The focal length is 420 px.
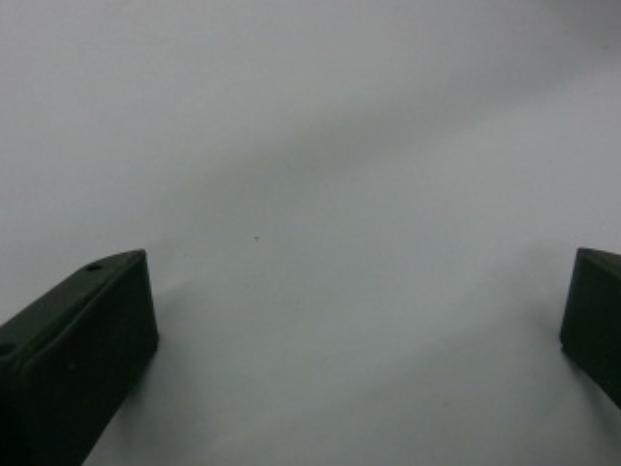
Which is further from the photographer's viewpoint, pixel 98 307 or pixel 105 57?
pixel 105 57

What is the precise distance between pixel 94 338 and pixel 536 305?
0.093 meters

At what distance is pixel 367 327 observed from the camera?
97 mm

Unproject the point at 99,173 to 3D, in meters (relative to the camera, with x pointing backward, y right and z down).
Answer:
(-0.117, -0.058, -0.016)

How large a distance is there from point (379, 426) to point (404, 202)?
0.182ft

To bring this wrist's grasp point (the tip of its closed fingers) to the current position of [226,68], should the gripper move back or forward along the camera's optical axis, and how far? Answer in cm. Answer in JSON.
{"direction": "forward", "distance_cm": 2.2}

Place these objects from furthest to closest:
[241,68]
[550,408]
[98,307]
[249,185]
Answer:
[241,68]
[249,185]
[550,408]
[98,307]

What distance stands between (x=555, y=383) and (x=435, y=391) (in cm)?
2.7

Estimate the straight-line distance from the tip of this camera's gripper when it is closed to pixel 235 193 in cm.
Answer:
3.8

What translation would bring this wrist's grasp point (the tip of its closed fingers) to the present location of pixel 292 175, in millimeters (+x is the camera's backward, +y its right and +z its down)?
(-3, -18, -23)

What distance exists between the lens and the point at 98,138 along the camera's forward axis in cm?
12.3

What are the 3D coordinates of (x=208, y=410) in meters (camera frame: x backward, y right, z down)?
(-0.090, -0.021, 0.038)

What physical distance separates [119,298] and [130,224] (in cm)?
4.2

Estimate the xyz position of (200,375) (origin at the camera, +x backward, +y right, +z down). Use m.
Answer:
(-0.093, -0.024, 0.031)

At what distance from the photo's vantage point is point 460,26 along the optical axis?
144mm

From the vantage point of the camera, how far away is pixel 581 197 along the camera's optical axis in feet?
0.367

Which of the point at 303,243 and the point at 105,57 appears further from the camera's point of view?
the point at 105,57

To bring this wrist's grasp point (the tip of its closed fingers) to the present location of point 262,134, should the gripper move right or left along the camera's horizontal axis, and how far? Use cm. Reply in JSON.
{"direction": "left", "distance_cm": 2.7}

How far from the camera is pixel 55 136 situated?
0.123m

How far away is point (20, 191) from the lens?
115 millimetres

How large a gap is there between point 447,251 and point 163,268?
2.78 inches

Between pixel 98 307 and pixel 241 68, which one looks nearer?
pixel 98 307

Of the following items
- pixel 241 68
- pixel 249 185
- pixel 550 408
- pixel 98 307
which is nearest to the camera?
pixel 98 307

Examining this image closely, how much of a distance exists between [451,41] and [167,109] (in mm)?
95

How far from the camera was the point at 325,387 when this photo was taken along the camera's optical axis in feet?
0.299

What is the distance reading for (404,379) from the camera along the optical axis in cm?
9.1

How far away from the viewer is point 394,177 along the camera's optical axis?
0.116 m
